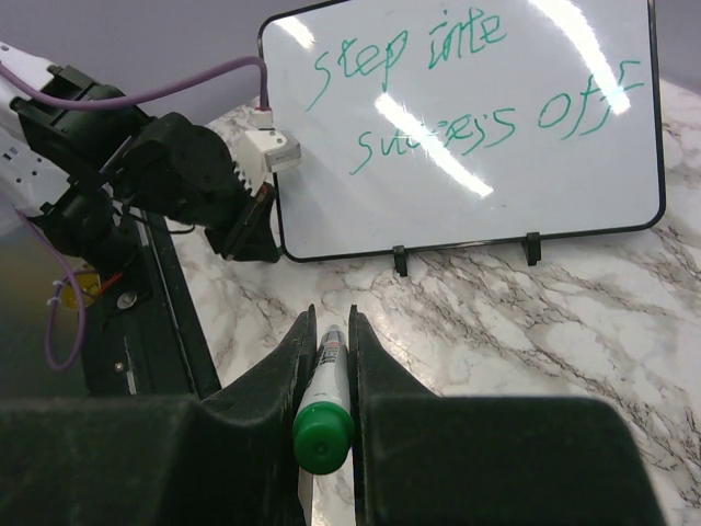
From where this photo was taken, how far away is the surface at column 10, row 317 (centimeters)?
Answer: around 64.2 cm
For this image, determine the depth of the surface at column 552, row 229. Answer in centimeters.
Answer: around 45.6 cm
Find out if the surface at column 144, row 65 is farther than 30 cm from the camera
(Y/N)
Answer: Y
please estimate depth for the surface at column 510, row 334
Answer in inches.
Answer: around 17.1 in
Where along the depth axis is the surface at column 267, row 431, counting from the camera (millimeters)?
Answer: around 60 mm
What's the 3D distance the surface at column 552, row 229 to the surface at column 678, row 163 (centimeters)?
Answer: around 19.9 cm
